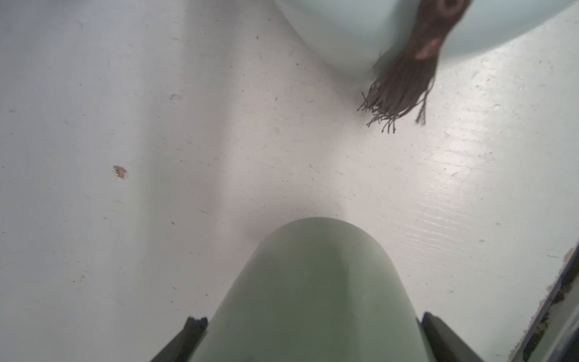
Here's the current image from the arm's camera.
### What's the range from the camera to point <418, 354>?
about 6.7cm

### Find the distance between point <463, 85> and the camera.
about 14.2cm

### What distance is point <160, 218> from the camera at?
about 21.6cm

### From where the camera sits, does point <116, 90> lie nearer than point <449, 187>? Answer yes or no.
no

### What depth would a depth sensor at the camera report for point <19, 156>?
about 22.6cm

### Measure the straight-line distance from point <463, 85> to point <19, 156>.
about 34.1cm

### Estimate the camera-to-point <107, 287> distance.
about 25.2cm

